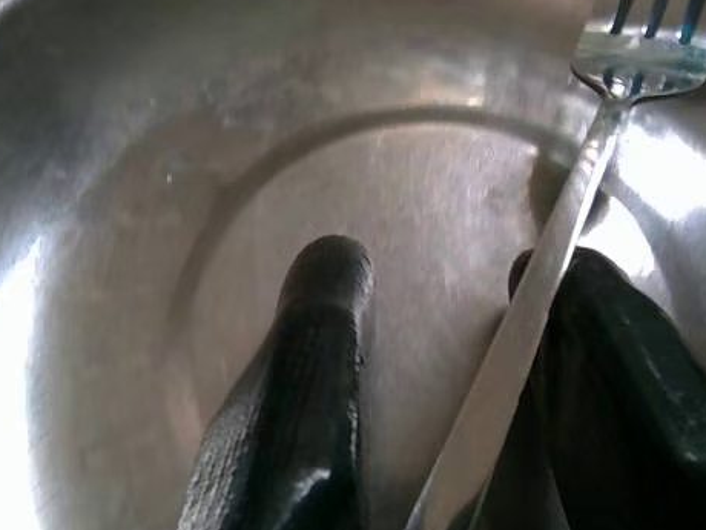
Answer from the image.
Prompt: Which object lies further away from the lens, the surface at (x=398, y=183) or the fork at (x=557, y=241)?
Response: the surface at (x=398, y=183)

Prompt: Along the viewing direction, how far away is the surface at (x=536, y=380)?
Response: 0.090 m

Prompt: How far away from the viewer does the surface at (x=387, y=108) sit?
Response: 0.134 m

